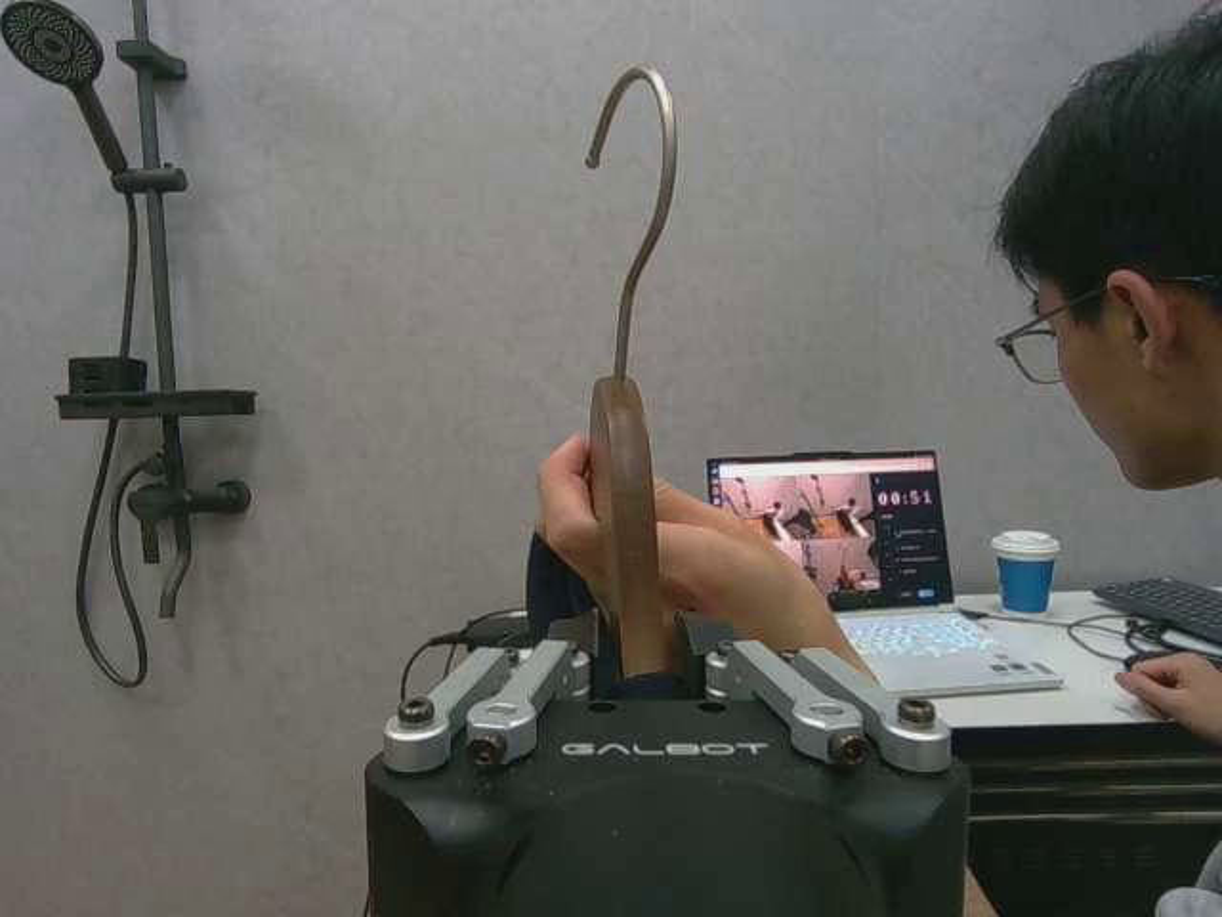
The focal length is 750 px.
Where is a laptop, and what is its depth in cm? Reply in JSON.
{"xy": [854, 516], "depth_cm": 108.2}
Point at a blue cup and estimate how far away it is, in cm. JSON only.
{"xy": [1024, 553], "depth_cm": 107.8}
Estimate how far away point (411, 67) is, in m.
1.22
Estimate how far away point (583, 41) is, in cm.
121.3
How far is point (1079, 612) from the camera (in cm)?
110.4
